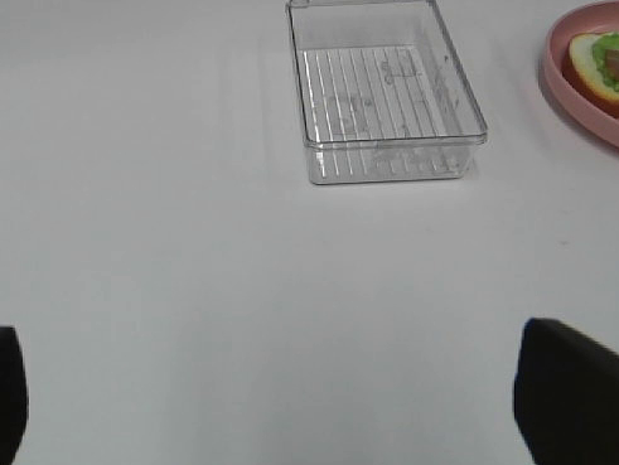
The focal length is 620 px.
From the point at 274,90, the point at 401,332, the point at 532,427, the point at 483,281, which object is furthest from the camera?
the point at 274,90

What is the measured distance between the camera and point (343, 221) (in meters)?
0.46

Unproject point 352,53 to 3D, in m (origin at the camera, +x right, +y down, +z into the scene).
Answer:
(0.041, -0.170, 0.587)

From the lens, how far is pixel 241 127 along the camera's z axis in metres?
0.52

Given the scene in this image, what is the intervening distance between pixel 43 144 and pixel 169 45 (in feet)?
0.53

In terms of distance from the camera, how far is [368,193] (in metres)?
0.48

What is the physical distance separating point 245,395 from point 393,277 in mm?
130

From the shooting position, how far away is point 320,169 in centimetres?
47.8

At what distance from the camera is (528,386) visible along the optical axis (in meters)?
0.12

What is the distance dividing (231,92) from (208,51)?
64 mm

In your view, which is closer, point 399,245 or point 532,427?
point 532,427

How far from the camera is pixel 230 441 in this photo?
1.168ft

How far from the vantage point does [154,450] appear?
0.35 m

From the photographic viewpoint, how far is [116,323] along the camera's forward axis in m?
0.40

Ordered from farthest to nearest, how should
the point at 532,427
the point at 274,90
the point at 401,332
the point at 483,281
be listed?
the point at 274,90
the point at 483,281
the point at 401,332
the point at 532,427

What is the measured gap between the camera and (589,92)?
531mm

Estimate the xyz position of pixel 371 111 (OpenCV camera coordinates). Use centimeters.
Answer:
(5.3, -10.5, 53.7)

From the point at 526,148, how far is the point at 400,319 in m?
0.20

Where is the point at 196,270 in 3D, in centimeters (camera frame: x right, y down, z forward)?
(-7.8, 2.6, 42.6)

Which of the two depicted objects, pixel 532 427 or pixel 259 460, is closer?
pixel 532 427

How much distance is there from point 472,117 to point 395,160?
66 mm

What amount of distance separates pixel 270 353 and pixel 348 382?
5.1 cm

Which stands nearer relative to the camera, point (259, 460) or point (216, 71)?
point (259, 460)
